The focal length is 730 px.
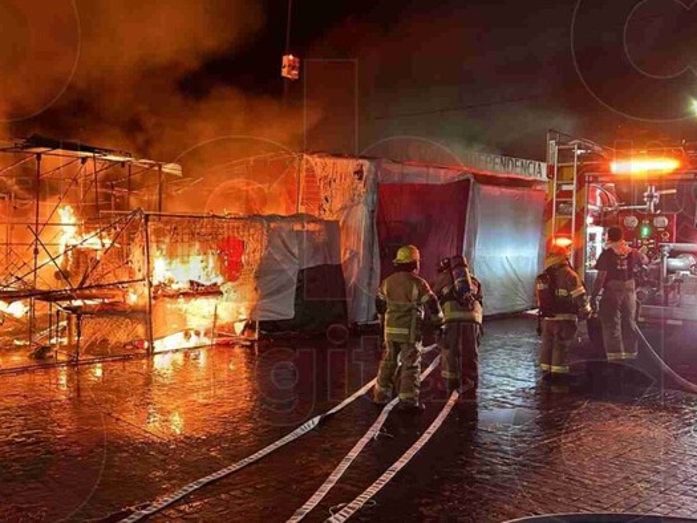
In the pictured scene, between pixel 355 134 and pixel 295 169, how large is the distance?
8008 mm

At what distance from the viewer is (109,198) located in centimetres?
1587

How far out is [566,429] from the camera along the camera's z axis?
20.0 ft

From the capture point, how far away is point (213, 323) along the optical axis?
1030cm

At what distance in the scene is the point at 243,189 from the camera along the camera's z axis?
1329cm

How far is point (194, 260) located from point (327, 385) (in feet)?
11.8

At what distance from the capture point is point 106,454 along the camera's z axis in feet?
17.0

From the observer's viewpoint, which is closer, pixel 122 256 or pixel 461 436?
pixel 461 436

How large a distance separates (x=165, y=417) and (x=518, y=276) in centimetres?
975

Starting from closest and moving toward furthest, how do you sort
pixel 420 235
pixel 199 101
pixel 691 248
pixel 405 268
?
1. pixel 405 268
2. pixel 691 248
3. pixel 420 235
4. pixel 199 101

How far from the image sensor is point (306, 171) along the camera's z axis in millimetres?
12246

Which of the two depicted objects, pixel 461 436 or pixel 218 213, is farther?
pixel 218 213

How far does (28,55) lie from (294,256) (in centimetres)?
647

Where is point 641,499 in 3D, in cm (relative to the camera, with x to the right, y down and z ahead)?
(177, 144, 449)

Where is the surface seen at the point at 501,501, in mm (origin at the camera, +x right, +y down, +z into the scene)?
(920, 1447, 4440)

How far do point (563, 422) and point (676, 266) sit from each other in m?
4.43

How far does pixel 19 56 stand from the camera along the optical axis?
12.8m

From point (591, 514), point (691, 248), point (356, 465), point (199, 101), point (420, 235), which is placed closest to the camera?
point (591, 514)

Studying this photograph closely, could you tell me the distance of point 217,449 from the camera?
538 centimetres

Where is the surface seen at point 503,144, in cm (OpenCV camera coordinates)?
(470, -357, 2232)

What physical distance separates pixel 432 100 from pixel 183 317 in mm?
12624

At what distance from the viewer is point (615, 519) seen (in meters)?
4.05

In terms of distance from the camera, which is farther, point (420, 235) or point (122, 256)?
point (420, 235)
